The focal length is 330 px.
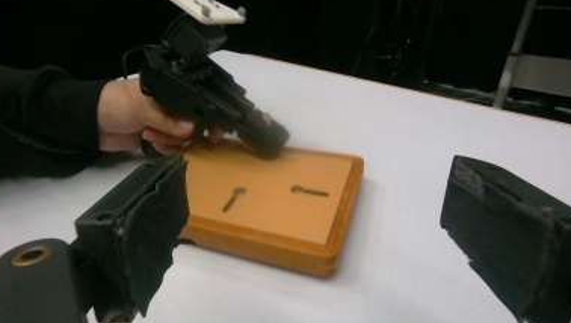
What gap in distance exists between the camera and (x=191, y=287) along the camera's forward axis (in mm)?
213

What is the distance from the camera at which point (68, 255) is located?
6.0cm

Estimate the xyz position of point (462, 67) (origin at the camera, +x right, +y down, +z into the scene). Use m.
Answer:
(1.037, -0.552, 1.914)

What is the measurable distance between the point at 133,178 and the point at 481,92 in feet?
7.464

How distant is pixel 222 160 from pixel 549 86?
66.50 inches

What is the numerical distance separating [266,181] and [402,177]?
131 millimetres

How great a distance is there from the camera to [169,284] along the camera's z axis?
0.216 metres

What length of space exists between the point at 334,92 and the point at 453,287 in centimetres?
34.4

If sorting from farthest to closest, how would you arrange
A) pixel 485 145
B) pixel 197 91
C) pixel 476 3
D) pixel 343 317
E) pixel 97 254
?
pixel 476 3 → pixel 485 145 → pixel 197 91 → pixel 343 317 → pixel 97 254

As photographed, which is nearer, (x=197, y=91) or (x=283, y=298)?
(x=283, y=298)

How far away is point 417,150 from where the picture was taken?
1.137 feet

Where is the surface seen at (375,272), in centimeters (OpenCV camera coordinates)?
(6.0, 7.4, 21.9)

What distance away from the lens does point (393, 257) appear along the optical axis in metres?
0.229

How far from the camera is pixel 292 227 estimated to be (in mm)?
221

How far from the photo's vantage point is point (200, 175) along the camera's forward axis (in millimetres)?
276

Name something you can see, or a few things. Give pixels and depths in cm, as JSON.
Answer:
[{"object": "block", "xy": [280, 192], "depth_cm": 25.4}]

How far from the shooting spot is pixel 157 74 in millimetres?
259

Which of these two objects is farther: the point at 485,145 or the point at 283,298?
the point at 485,145
